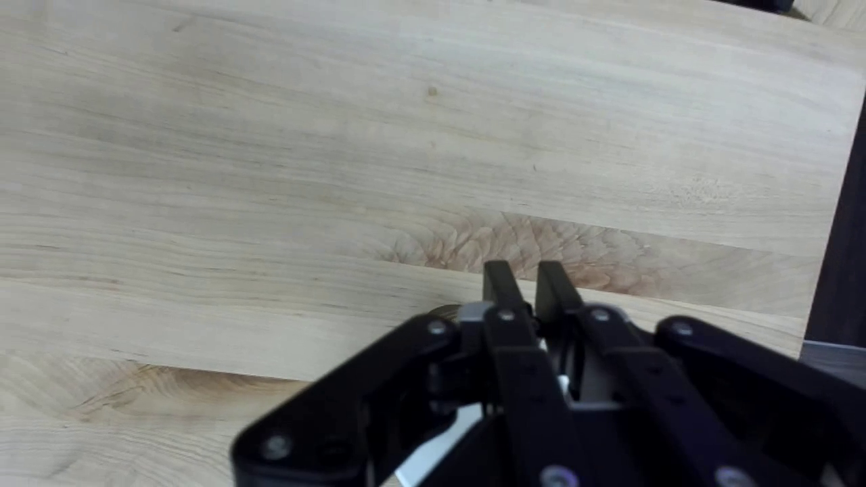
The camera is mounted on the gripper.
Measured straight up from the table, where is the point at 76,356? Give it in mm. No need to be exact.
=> Its height is 0 millimetres.
